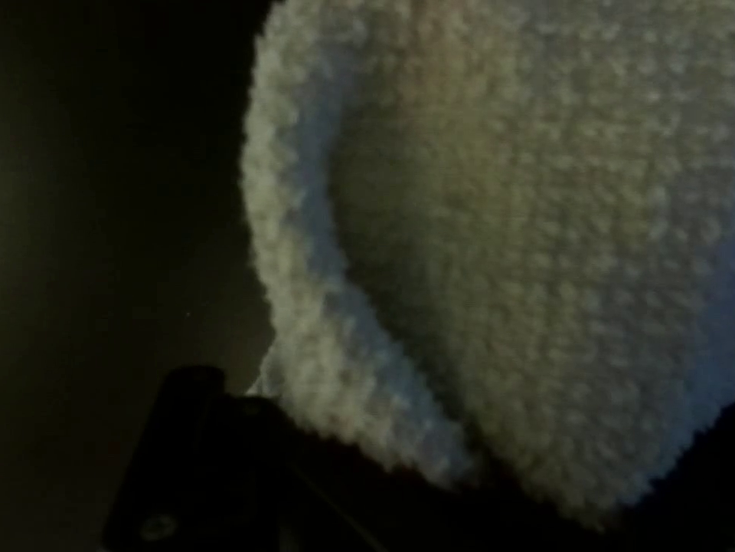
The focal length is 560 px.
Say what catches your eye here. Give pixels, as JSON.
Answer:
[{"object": "cloth", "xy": [551, 230]}]

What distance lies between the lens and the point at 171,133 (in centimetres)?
18.7

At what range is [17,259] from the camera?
0.206 metres

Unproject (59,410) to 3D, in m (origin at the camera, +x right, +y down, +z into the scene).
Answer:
(-0.135, 0.059, 0.238)

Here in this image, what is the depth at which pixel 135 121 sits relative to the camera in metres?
0.185

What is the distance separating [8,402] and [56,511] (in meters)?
0.070

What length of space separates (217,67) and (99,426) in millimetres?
165

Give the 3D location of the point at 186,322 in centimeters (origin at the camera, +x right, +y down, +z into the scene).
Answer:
(-7.3, 1.9, 22.2)

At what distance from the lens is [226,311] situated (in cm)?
22.1

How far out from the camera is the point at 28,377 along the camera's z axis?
231 millimetres

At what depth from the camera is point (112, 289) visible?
0.705 feet

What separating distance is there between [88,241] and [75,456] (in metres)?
0.111

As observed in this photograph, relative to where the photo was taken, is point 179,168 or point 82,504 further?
point 82,504

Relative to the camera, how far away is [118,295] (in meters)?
0.216

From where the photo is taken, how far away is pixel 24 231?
201mm

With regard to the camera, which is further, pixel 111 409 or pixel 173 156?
pixel 111 409

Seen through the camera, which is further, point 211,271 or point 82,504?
point 82,504

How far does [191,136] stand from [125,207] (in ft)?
0.122
